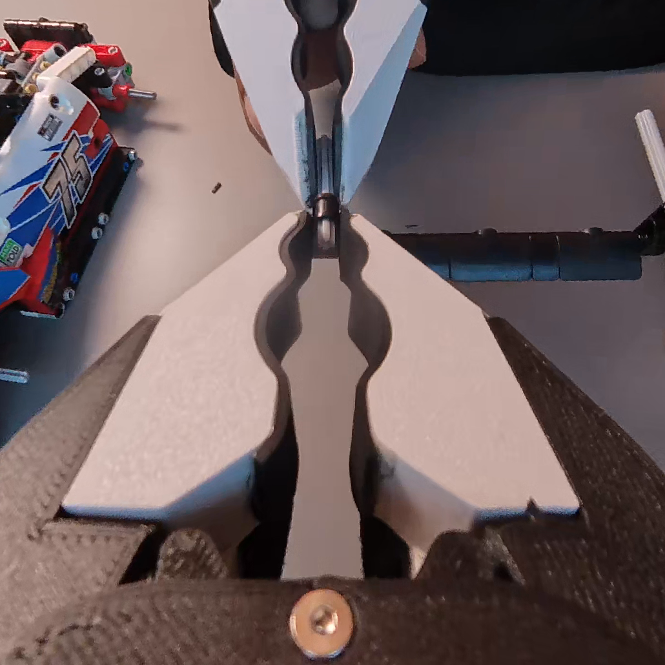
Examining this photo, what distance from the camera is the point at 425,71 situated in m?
0.269

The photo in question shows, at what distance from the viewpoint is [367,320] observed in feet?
0.336

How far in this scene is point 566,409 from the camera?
0.080 metres

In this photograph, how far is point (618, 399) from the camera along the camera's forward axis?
19.9 cm

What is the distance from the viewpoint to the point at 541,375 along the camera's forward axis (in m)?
0.086

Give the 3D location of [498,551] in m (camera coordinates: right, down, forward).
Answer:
(0.019, 0.025, 0.065)

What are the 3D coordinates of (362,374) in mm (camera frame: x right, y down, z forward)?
(12, 14, 206)

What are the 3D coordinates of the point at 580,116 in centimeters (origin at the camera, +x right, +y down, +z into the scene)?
(12.5, -11.1, 25.2)

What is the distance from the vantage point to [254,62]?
138 millimetres

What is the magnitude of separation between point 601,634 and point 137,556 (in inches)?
1.92

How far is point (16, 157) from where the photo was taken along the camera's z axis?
0.658 ft

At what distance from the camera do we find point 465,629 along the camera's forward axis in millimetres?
54

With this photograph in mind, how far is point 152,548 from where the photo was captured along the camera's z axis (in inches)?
2.54
